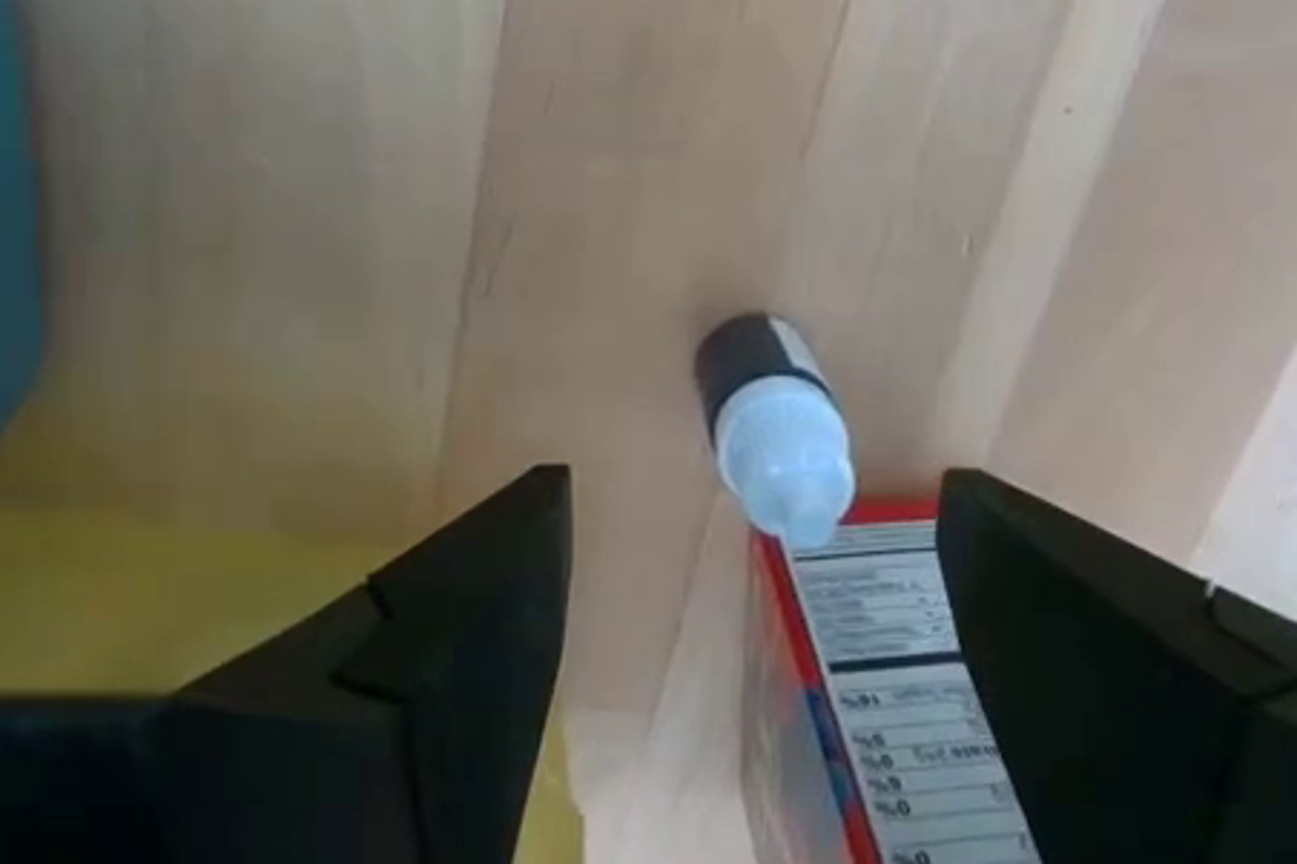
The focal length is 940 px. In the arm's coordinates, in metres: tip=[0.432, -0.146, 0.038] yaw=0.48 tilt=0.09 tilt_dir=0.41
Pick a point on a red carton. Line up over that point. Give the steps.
Red carton: at (896, 698)
Where the gripper would land: (756, 475)
Gap right in the image ≈ 0.017 m
Gap up in the image ≈ -0.027 m
Image right, in the arm's axes = (cos(yaw), sin(yaw)) = (cos(0.48), sin(0.48)) = (0.887, 0.462)
Image up, in the arm's axes = (-sin(yaw), cos(yaw)) = (-0.462, 0.887)
Move = gap right × image right + gap up × image up = 0.017 × (0.887, 0.462) + (-0.027) × (-0.462, 0.887) = (0.028, -0.016) m
Goal = tip + move = (0.432, -0.146) + (0.028, -0.016) = (0.460, -0.162) m
Length of the move = √(0.028² + (-0.016)²) = 0.032 m
Lined up before moving (within 0.02 m)? 0.032 ≥ 0.02, so no
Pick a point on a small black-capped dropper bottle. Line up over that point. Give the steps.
Small black-capped dropper bottle: at (773, 426)
Where the gripper would land: (756, 475)
Gap right in the image ≈ 0.004 m
Gap up in the image ≈ 0.005 m
Image right, in the arm's axes = (cos(yaw), sin(yaw)) = (cos(0.48), sin(0.48)) = (0.887, 0.462)
Image up, in the arm's axes = (-sin(yaw), cos(yaw)) = (-0.462, 0.887)
Move = gap right × image right + gap up × image up = 0.004 × (0.887, 0.462) + 0.005 × (-0.462, 0.887) = (0.001, 0.006) m
Goal = tip + move = (0.432, -0.146) + (0.001, 0.006) = (0.433, -0.140) m
Length of the move = √(0.001² + 0.006²) = 0.006 m
Lined up before moving (within 0.02 m)? 0.006 < 0.02, so yes
